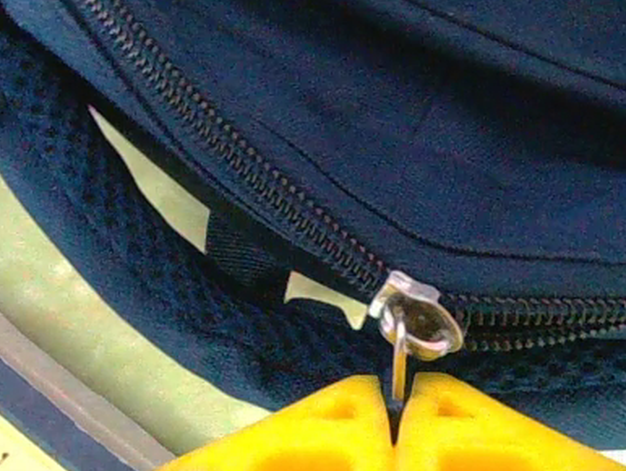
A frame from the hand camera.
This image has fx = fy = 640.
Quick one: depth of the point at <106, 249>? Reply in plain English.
Looking through the camera, the point at <106, 249> is about 13.4 cm away.
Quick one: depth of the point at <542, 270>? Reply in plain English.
Looking through the camera, the point at <542, 270> is about 10.6 cm away.
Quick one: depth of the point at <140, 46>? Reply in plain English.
Looking through the camera, the point at <140, 46> is about 11.4 cm away.
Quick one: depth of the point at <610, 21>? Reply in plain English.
Looking through the camera, the point at <610, 21> is about 14.9 cm away.
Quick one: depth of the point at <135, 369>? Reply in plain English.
Looking through the camera, the point at <135, 369> is about 19.6 cm away.
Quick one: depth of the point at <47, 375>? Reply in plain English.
Looking through the camera, the point at <47, 375> is about 18.5 cm away.
